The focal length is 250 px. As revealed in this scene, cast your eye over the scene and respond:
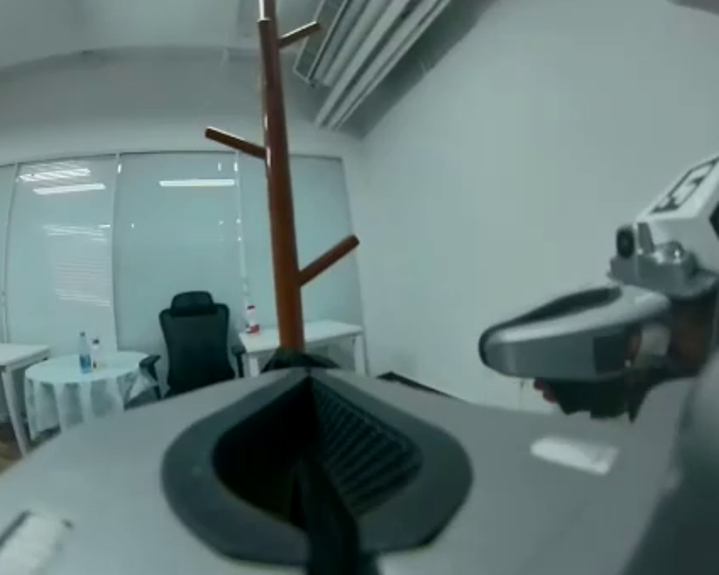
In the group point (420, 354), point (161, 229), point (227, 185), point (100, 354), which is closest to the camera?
point (100, 354)

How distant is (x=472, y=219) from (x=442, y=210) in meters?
0.279

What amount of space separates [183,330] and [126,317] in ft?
1.783

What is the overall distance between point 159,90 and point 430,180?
2673 millimetres

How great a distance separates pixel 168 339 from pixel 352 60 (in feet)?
8.629

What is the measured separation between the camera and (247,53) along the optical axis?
181.0 centimetres

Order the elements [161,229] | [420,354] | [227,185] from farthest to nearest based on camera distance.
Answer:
[420,354], [227,185], [161,229]

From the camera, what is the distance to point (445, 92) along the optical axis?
163.8 cm

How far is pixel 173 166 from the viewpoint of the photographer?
164.3cm

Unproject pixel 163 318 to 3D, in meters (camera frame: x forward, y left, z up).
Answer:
(1.487, 1.377, -0.272)

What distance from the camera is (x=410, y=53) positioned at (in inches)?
69.59

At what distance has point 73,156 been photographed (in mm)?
1115

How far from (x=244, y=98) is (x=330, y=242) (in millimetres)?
1744

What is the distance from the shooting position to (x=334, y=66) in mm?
1697

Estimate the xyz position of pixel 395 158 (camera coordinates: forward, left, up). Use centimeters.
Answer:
(224.8, -37.5, 120.7)

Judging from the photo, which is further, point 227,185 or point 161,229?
point 227,185

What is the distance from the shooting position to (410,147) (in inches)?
81.65

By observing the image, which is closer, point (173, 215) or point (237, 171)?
point (173, 215)

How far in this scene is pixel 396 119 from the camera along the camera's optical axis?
2.118 metres

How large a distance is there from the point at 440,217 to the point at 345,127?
1.585 metres

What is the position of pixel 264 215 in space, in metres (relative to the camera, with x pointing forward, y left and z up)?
(2.083, 0.832, 0.637)

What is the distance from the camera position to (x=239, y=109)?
1922 mm
